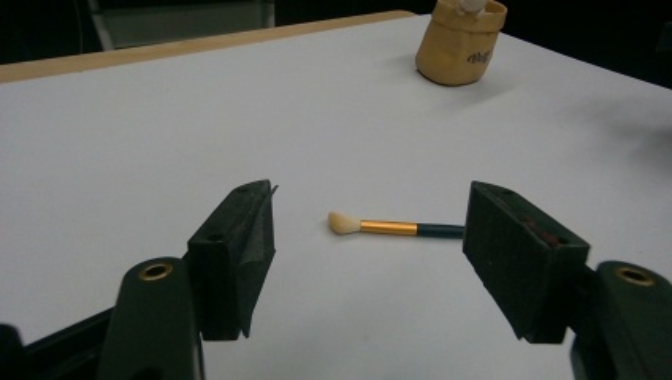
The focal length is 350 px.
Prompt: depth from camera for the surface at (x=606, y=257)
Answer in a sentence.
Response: The surface at (x=606, y=257) appears at a camera distance of 22.2 cm.

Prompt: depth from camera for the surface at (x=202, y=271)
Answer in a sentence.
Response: The surface at (x=202, y=271) appears at a camera distance of 7.0 cm.

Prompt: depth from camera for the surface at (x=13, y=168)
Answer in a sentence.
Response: The surface at (x=13, y=168) appears at a camera distance of 22.8 cm.

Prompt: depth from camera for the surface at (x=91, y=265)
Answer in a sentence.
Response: The surface at (x=91, y=265) appears at a camera distance of 18.0 cm.

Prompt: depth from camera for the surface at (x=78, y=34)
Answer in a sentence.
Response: The surface at (x=78, y=34) appears at a camera distance of 146.0 cm.

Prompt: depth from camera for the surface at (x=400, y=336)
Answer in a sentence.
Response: The surface at (x=400, y=336) appears at a camera distance of 16.9 cm.

